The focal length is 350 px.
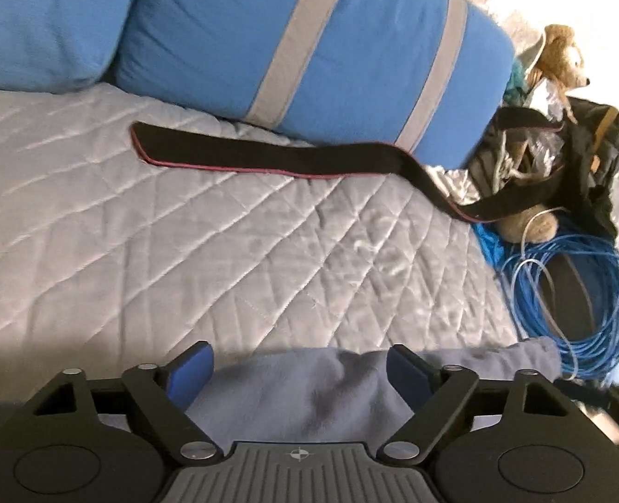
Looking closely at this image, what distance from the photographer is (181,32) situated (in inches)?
11.61

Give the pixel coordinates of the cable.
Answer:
(578,309)

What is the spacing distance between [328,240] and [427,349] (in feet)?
0.480

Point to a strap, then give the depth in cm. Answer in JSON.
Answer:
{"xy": [254, 157], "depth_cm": 35.9}

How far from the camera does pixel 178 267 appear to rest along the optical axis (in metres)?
0.245

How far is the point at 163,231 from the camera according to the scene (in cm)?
25.7

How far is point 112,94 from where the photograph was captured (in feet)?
1.008

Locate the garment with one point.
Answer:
[301,400]

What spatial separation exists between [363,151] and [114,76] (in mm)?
321

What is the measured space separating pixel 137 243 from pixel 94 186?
0.216ft

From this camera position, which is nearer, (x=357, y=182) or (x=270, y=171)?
(x=270, y=171)

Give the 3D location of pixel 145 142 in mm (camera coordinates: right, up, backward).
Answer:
(-153, 105, -289)

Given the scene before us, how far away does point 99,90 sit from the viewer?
0.301 metres

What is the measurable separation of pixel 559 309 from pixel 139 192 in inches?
26.74

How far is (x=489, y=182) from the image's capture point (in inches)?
21.85

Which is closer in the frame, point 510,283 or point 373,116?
point 373,116

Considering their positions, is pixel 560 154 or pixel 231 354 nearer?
pixel 231 354

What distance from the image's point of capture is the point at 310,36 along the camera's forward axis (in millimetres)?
343

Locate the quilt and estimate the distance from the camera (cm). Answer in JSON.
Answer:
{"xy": [162, 235], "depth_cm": 25.5}

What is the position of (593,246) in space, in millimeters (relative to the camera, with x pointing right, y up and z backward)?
(532, 18, -485)

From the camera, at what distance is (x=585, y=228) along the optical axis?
49.8 centimetres
